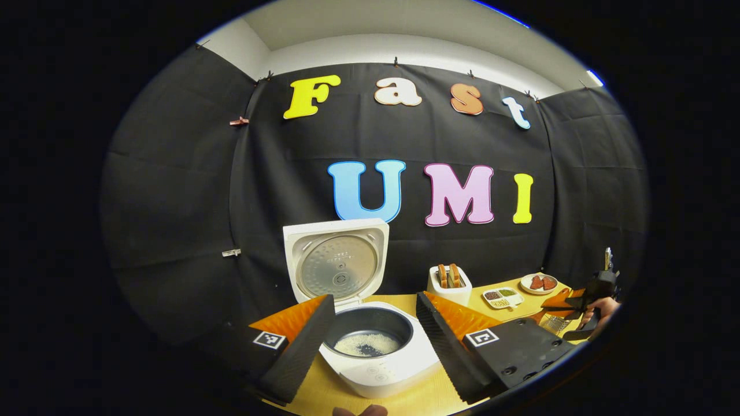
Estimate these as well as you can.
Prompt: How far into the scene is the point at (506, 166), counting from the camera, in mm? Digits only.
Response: 733

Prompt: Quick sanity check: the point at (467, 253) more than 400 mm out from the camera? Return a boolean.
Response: true

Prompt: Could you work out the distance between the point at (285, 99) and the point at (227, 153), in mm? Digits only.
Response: 436

